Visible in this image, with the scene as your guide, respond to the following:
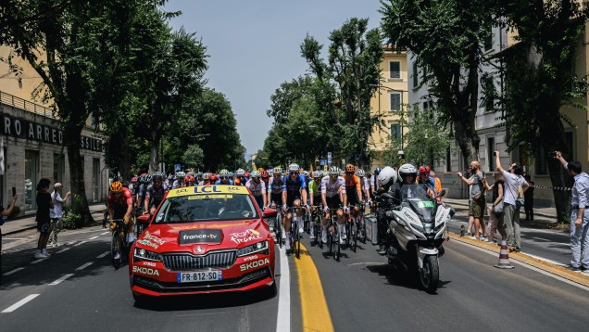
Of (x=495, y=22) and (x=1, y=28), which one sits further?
(x=495, y=22)

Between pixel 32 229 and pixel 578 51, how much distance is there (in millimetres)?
25419

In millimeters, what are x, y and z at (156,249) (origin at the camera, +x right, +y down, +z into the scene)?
(-1704, 1020, 6730)

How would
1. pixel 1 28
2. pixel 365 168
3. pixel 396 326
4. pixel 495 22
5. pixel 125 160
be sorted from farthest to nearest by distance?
pixel 365 168
pixel 125 160
pixel 495 22
pixel 1 28
pixel 396 326

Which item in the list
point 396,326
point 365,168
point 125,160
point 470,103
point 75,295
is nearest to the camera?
point 396,326

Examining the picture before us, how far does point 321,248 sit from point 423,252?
5.35 m

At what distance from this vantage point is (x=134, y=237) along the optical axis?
40.9ft

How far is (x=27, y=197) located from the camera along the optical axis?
1194 inches

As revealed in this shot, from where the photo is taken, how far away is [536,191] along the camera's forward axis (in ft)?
95.9

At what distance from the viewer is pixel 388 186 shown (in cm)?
1106

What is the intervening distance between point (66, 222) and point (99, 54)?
6.97 m

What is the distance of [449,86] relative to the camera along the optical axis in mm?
24531

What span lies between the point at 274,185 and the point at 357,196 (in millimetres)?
2192

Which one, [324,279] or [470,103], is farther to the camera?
[470,103]

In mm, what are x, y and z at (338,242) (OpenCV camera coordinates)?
(854, 1484, 10617)

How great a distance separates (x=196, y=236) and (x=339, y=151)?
41458mm

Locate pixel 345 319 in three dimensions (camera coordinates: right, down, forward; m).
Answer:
(0.57, 1.69, 6.04)

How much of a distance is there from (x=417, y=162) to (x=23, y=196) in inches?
1013

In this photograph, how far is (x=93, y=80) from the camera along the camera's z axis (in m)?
21.2

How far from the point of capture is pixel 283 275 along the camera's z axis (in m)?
8.77

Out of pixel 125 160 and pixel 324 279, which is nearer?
pixel 324 279

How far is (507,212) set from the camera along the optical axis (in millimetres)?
11797

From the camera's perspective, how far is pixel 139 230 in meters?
14.0
